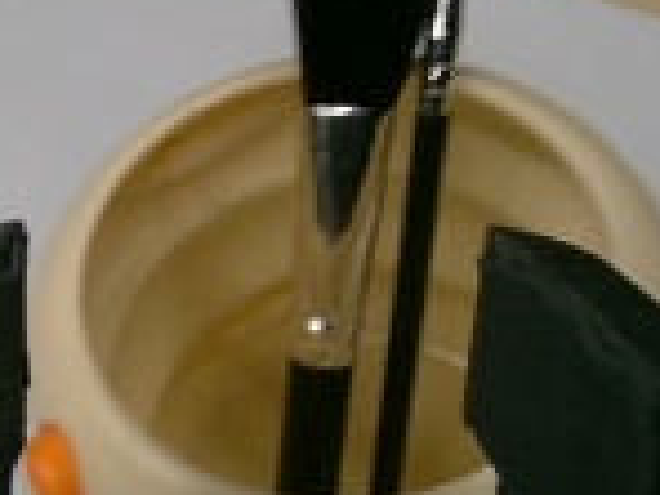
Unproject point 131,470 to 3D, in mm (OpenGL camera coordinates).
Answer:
(-27, -30, -129)

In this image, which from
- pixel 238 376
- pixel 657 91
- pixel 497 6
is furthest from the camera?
pixel 497 6

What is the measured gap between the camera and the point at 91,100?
1.010ft

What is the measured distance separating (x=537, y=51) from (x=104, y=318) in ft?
0.61

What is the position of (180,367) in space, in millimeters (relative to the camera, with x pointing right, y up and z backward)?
(-32, -25, -203)

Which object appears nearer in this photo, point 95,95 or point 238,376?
point 238,376

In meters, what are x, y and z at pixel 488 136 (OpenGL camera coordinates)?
(0.026, 0.019, -0.174)

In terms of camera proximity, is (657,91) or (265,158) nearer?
(265,158)

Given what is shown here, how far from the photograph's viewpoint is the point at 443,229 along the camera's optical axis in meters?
0.20

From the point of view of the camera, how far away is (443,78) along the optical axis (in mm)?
163

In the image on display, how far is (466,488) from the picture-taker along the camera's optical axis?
0.412 ft

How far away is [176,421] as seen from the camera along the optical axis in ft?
0.67

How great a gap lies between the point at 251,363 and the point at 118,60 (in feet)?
0.47

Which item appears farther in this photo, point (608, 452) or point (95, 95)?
point (95, 95)

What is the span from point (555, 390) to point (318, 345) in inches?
3.30

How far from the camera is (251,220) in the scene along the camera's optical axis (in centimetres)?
19.9

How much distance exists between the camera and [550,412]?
89 mm

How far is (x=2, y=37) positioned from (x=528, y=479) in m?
0.29

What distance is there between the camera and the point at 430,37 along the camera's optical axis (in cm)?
15.6

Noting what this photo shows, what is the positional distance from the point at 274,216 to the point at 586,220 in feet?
0.22

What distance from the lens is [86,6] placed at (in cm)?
33.7

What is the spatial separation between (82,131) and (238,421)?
0.12 metres

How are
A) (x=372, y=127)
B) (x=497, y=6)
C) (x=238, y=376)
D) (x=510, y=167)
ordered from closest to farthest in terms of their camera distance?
(x=372, y=127)
(x=510, y=167)
(x=238, y=376)
(x=497, y=6)
